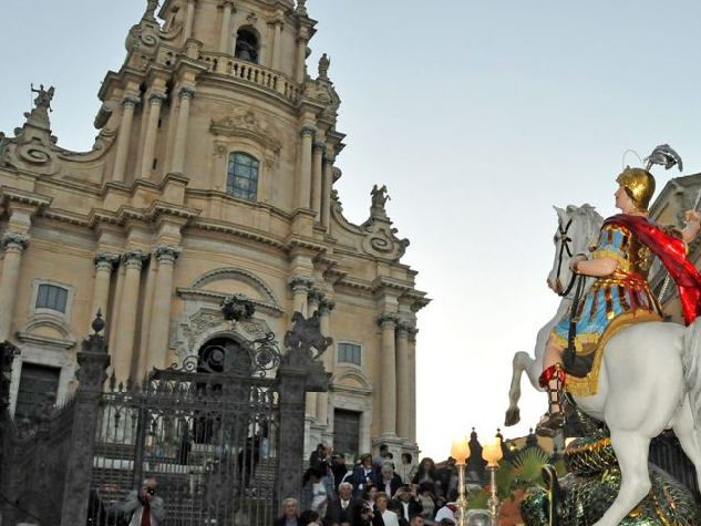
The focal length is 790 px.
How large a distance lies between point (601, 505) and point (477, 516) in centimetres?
124

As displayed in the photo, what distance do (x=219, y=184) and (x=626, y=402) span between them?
77.6ft

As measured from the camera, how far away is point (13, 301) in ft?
77.2

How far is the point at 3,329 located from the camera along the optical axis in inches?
902

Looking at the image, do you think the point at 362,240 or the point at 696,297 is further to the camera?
the point at 362,240

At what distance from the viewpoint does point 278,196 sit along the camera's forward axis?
29123 millimetres

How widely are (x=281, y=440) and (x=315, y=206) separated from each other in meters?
19.2

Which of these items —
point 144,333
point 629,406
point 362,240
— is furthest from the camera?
point 362,240

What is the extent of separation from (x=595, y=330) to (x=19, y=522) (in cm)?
1093

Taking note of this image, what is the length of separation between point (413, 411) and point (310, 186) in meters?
9.41

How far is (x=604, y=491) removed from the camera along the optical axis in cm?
549

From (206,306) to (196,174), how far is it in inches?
199

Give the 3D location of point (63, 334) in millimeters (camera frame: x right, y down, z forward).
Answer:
(-8765, 2197, 24267)

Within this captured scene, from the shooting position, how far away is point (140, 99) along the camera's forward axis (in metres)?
28.9

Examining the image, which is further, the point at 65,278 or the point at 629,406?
the point at 65,278

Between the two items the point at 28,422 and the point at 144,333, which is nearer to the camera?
the point at 28,422

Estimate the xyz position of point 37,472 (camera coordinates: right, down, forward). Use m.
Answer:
(-5.00, 3.34, 12.72)

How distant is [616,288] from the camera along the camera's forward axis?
5802 millimetres

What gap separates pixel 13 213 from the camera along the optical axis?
79.7ft

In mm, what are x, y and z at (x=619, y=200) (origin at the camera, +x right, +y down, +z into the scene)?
(2163, -499, 6331)

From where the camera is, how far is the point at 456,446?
7.76 meters

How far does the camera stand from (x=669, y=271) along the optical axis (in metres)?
5.81

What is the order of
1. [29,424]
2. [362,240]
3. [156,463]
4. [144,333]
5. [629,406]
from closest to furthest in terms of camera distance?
[629,406]
[156,463]
[29,424]
[144,333]
[362,240]
